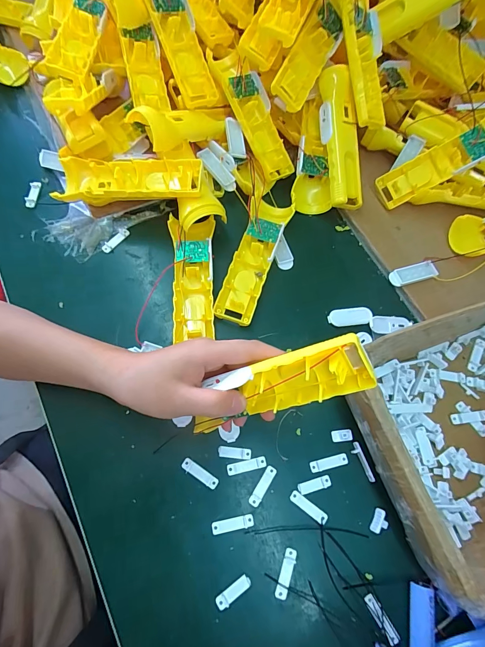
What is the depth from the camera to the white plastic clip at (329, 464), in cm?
31.8
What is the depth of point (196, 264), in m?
0.343
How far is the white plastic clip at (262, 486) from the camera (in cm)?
30.8
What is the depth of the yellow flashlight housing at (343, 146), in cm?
39.6
